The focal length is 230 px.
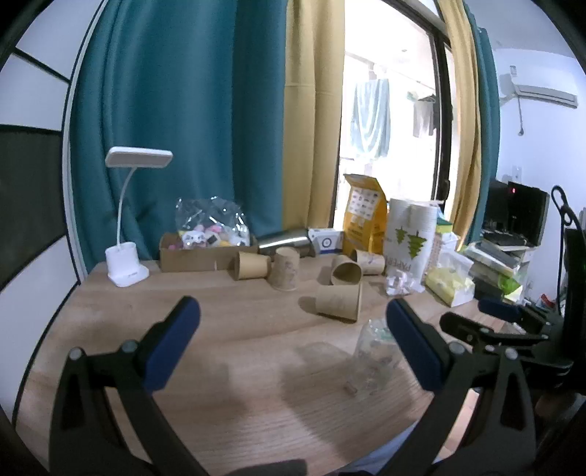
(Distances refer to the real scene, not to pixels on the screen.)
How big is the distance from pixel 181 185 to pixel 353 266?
1.630 ft

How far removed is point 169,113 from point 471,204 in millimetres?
1489

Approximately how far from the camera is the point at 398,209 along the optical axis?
0.542 m

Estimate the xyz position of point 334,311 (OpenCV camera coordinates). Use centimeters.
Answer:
(8.2, 13.9, 40.1)

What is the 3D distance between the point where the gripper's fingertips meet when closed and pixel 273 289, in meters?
0.385

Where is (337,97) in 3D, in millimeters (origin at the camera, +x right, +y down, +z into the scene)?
(138, -418, 566)

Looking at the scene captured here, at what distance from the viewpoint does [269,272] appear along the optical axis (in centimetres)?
53.9

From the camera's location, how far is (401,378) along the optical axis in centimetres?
26.2

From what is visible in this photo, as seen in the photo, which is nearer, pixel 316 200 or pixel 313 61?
pixel 313 61

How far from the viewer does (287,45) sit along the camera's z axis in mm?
444

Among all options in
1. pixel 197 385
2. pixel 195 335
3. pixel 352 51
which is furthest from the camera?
pixel 352 51

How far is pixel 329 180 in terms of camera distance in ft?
2.203

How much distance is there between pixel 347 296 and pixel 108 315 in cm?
47.3

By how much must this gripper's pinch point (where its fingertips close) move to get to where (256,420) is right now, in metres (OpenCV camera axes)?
(-0.041, 0.183, 0.069)

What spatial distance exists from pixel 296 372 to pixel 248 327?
0.417ft

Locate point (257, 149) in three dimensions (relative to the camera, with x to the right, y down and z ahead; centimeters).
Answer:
(-9.1, -23.3, 56.1)

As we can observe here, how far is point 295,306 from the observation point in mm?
447

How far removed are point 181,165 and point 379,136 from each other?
4.952 ft

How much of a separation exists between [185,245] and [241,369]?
1.113ft

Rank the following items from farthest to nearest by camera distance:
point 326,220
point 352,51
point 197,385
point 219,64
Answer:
point 352,51, point 326,220, point 219,64, point 197,385

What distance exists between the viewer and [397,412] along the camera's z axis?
20.5 centimetres

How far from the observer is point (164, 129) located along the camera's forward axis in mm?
476

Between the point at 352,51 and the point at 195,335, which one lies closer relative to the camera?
the point at 195,335

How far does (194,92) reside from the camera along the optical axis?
474 millimetres

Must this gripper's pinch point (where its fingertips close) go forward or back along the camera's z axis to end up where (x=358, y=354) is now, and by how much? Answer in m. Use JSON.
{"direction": "forward", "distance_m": 0.106}

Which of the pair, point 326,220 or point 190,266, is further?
point 326,220

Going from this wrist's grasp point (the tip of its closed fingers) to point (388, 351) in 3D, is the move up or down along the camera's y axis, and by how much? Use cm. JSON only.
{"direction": "down", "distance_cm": 9.2}
